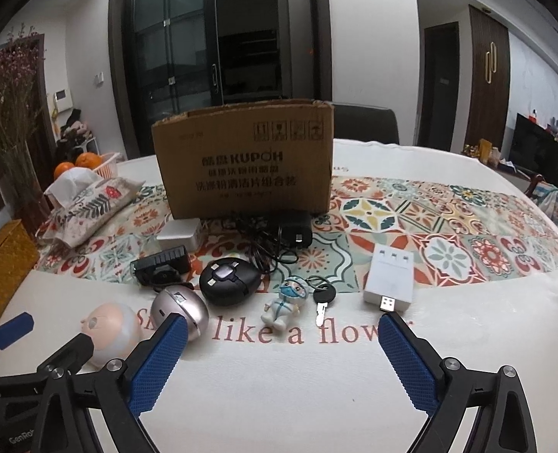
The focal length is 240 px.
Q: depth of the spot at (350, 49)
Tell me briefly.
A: Seen from the camera, the spot at (350, 49) lies at a depth of 110 centimetres.
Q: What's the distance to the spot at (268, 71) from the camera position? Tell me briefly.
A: From where the picture was taken, the spot at (268, 71) is about 187 centimetres away.
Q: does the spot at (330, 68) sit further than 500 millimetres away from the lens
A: Yes.
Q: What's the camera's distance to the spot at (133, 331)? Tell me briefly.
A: The range from the camera to the spot at (133, 331) is 16 centimetres.
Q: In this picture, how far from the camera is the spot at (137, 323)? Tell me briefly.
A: The spot at (137, 323) is at a depth of 18 centimetres.
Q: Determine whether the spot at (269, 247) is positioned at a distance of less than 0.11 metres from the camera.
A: No.
